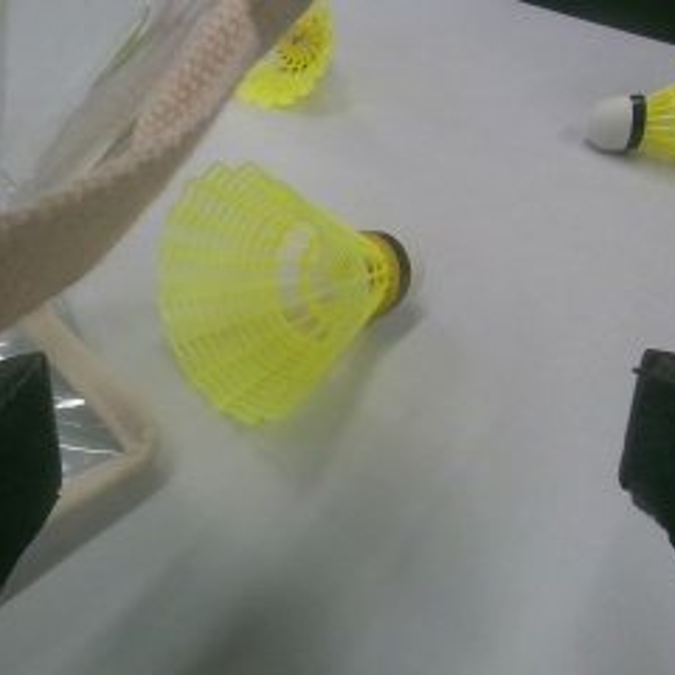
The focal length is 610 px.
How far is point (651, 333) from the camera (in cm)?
21.1
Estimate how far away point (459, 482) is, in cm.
15.8
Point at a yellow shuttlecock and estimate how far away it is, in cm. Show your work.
Location: (243, 260)
Opposite edges: (160, 248), (347, 345)
Size in pixels = √((347 - 160)² + (345 - 248)²) = 211 px
Real size ≈ 5.8 cm
Distance = focal length × real size / size in pixels = 610 × 5.8 / 211 = 16.8 cm
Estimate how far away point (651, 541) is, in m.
0.152
